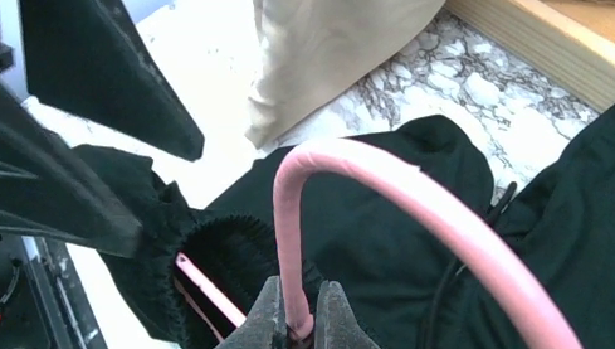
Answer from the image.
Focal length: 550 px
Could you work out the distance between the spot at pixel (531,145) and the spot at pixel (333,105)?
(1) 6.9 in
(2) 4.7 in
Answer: 1
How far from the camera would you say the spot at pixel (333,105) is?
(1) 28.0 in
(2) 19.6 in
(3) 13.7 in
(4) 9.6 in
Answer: 2
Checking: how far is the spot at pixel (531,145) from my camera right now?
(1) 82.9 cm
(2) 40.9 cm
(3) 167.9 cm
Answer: 2
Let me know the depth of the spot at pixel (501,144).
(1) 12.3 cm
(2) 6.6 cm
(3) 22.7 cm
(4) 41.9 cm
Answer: 4
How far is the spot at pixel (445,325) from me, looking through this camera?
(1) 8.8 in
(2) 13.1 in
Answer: 2
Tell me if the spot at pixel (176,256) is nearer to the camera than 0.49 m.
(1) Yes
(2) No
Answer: 1
